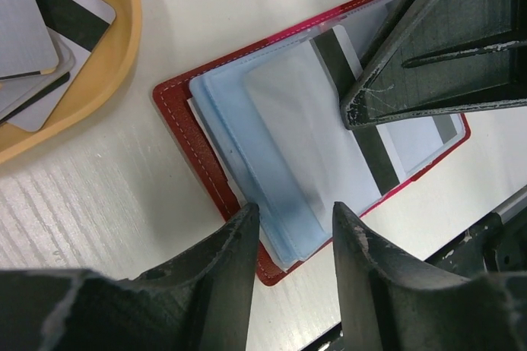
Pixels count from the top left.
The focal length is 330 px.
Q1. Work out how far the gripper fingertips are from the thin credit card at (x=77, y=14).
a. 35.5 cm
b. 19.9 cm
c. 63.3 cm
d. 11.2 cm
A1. d

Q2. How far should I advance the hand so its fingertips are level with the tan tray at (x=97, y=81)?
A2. 2.2 cm

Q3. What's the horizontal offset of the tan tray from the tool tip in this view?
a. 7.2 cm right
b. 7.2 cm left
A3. b

